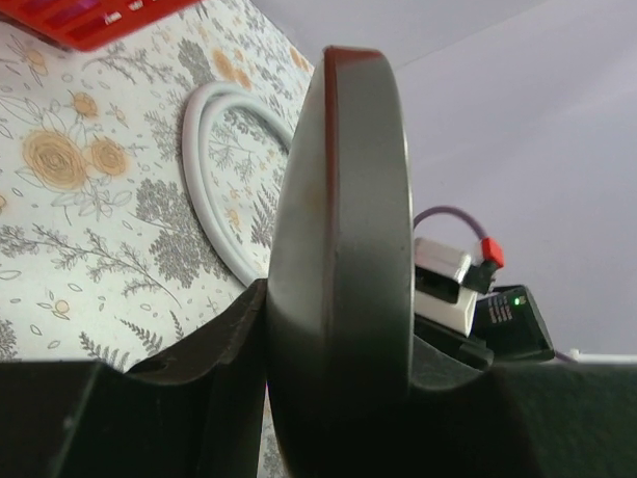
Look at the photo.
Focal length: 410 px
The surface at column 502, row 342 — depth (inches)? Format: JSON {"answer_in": 13.3}
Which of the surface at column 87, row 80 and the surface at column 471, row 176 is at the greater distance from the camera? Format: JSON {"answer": "surface at column 471, row 176"}
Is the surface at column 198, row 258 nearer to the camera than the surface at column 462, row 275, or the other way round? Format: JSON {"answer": "surface at column 462, row 275"}
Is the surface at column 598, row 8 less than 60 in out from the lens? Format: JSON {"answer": true}
